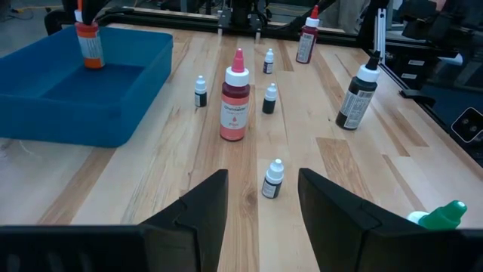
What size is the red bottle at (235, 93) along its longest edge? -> approx. 4.6 inches
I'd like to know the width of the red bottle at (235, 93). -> approx. 1.3 inches
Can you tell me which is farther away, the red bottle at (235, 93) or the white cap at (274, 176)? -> the red bottle
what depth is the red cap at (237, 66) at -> approx. 11.1 inches
